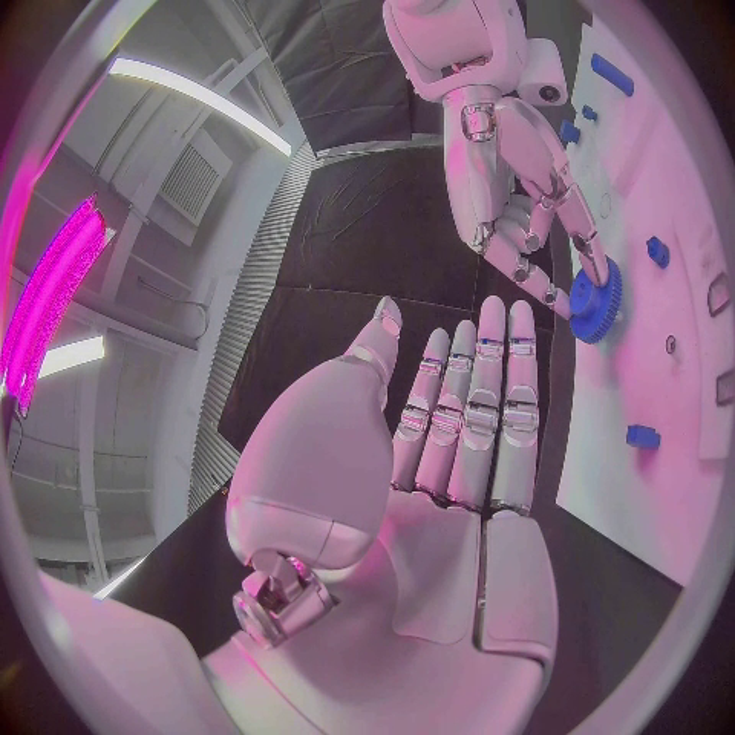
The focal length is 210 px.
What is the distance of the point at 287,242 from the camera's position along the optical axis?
1.073 metres

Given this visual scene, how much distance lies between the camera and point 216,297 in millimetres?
1279

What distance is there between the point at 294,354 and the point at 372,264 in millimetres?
464

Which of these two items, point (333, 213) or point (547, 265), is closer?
point (547, 265)

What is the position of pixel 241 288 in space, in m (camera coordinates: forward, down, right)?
(1.204, -0.445, -0.879)

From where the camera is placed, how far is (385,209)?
85.3 cm

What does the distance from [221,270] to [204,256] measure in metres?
0.245

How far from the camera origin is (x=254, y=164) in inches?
52.27

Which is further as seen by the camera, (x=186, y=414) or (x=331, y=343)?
(x=186, y=414)

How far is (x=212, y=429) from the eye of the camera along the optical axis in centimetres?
109.1

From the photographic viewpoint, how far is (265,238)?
1.195 m

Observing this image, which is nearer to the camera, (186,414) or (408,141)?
(408,141)

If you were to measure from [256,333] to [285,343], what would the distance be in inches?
9.74

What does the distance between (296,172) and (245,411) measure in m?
1.394

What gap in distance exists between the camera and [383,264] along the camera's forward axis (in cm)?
80.6

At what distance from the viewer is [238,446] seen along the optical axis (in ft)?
3.015

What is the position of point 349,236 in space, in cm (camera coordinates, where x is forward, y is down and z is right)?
(89.6, -50.4, -9.9)

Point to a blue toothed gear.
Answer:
[594, 300]
